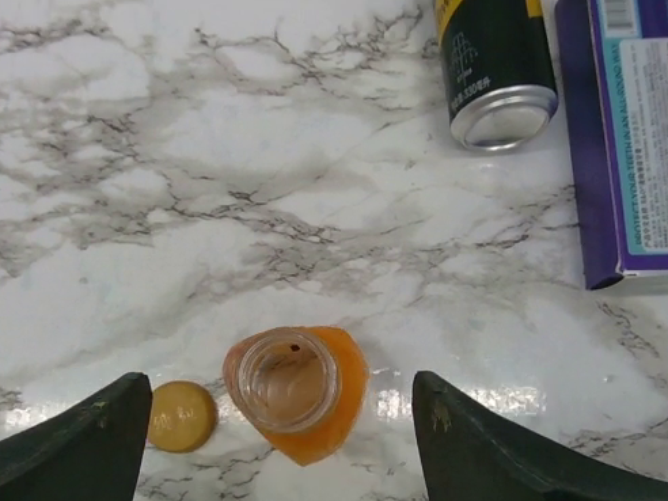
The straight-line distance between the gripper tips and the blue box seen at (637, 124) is 251 millimetres.
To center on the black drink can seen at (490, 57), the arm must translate right.
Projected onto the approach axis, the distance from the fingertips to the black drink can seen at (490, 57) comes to 197 millimetres.
